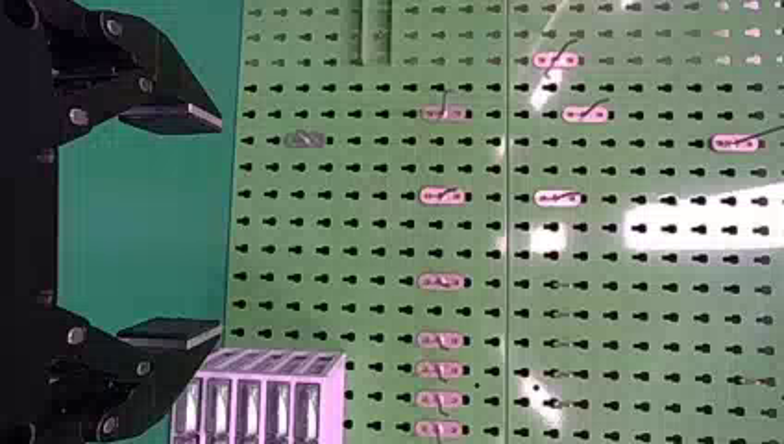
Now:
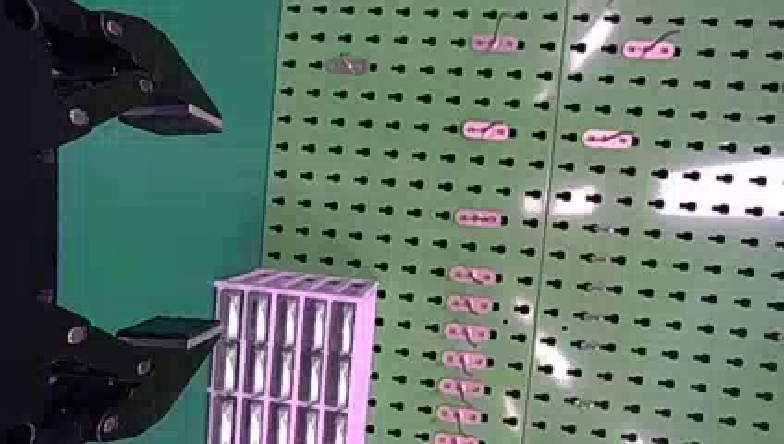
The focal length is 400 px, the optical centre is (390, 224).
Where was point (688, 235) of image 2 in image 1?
[644, 286]
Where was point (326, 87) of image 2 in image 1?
[285, 161]
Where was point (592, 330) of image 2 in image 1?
[563, 387]
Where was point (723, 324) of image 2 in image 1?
[688, 372]
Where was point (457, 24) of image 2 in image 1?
[407, 98]
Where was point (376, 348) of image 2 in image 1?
[347, 424]
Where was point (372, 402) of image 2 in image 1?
out of view
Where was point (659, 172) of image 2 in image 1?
[609, 227]
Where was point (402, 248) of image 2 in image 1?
[368, 317]
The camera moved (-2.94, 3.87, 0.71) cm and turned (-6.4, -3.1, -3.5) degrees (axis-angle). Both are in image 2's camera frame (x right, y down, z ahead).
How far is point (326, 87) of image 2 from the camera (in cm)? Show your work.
Same point in image 1: (285, 161)
Lens distortion: small
Without the rotation = (285, 161) rotated by (6.4, 3.1, 3.5) degrees = (311, 110)
Parallax in y = 110 - 87 = 23 px
Pixels from centre = 110 - 224 = -114 px
Depth = (focal length * move down - pixels from centre * move ahead) / parallax = (400 * 3.87 - (-114) * 0.71) / 23 = (1548 - (-80.94)) / 23 = 1628.94 / 23 = 70.8 cm
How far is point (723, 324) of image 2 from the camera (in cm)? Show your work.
Same point in image 1: (688, 372)
Lens distortion: small
Without the rotation = (688, 372) rotated by (6.4, 3.1, 3.5) degrees = (702, 346)
Parallax in y = 346 - 324 = 22 px
Pixels from centre = 346 - 224 = 122 px
Depth = (focal length * move down - pixels from centre * move ahead) / parallax = (400 * 3.87 - 122 * 0.71) / 22 = (1548 - 86.62) / 22 = 1461.38 / 22 = 66.4 cm
